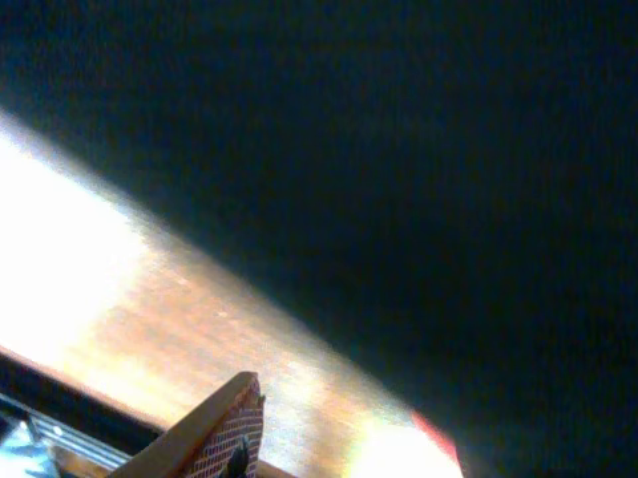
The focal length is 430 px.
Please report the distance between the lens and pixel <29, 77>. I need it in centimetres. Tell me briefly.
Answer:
The range from the camera to pixel <29, 77> is 13.4 centimetres.
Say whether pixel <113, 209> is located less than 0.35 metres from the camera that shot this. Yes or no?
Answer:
Yes.
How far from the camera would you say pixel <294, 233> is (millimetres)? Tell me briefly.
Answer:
Pixel <294, 233> appears at a camera distance of 140 millimetres.
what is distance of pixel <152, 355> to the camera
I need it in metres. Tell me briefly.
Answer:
The z-distance from the camera to pixel <152, 355> is 0.230 metres.
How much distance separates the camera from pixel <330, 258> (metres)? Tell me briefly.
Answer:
From the viewpoint of this photo, pixel <330, 258> is 0.143 metres away.
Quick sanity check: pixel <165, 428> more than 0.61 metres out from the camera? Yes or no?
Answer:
No.
